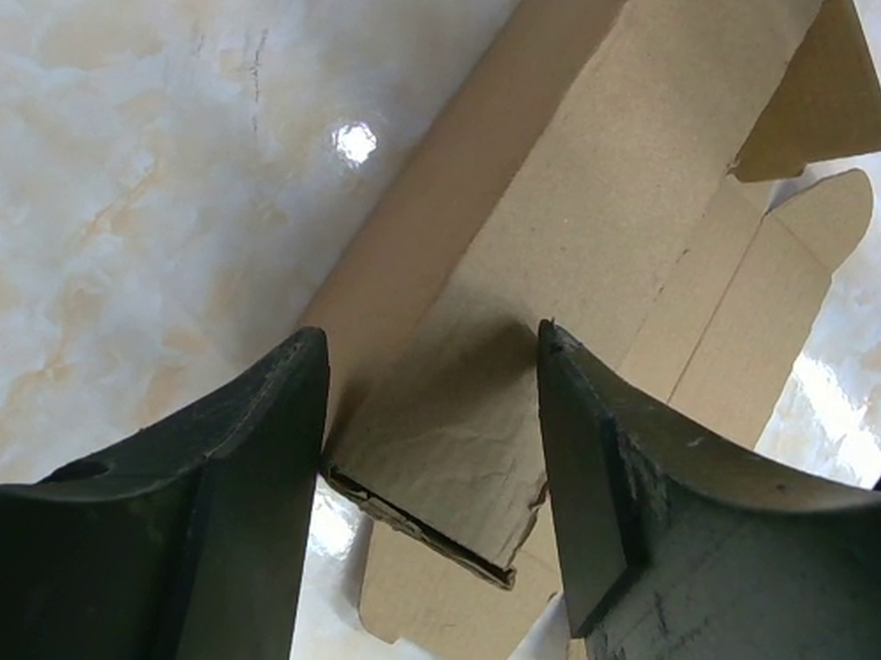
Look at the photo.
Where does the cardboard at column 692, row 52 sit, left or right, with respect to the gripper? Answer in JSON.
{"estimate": "right"}

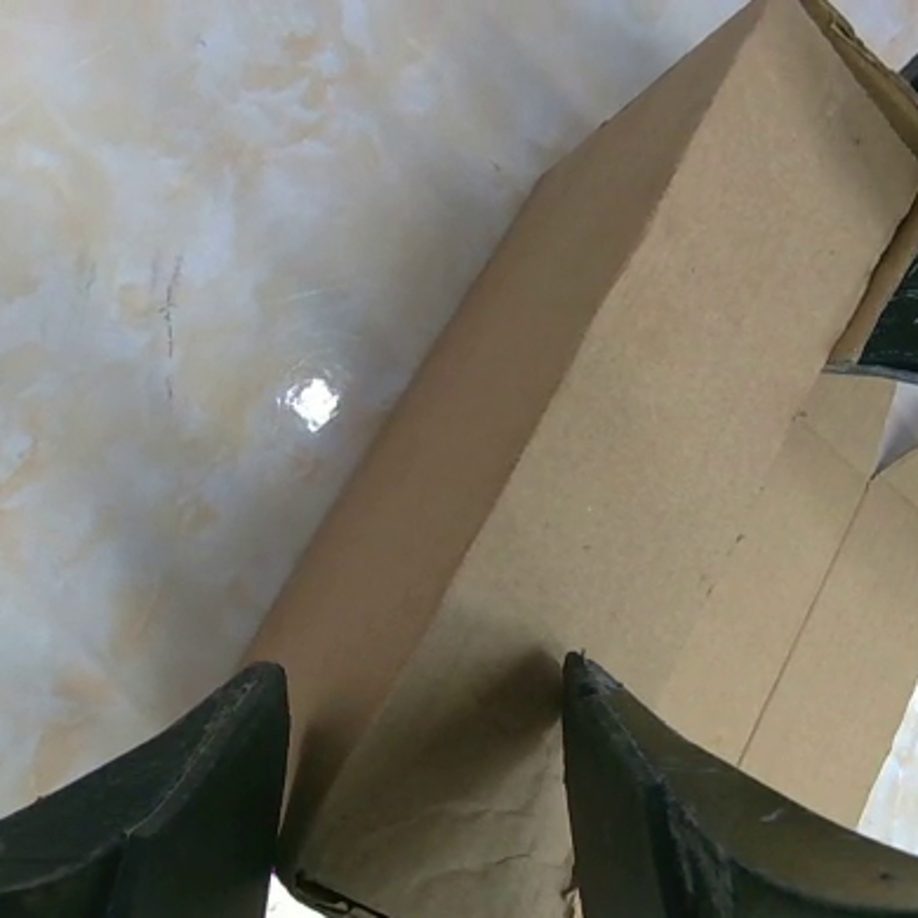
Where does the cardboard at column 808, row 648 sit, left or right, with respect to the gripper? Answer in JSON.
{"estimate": "right"}

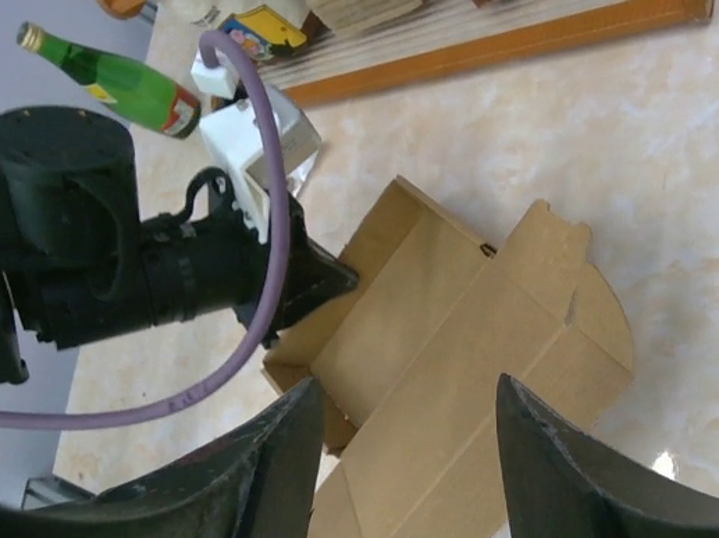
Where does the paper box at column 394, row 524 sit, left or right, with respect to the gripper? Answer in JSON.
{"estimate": "left"}

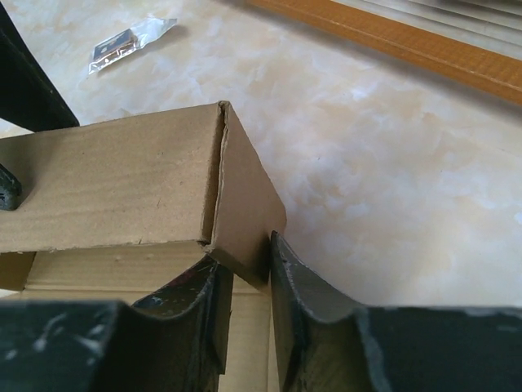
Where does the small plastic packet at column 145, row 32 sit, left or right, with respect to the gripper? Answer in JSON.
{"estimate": "left"}

